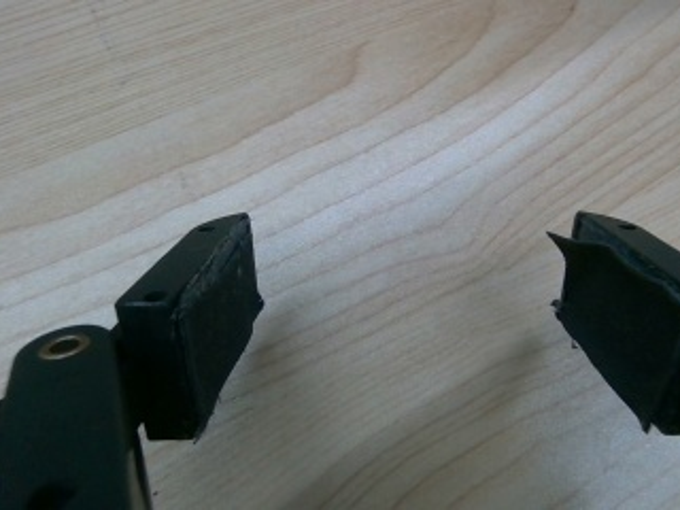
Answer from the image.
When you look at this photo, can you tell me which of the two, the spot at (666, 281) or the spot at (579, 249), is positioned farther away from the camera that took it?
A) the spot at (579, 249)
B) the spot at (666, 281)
A
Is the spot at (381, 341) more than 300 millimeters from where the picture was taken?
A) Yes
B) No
B
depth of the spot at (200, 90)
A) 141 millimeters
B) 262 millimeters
A
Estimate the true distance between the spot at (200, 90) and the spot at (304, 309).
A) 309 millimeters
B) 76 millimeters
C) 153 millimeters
B
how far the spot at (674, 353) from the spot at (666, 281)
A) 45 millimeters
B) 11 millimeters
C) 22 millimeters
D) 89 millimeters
B
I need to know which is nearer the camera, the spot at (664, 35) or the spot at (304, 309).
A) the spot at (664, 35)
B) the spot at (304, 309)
B
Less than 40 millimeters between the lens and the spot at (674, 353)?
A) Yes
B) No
B
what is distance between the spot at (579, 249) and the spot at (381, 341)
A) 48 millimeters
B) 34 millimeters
A
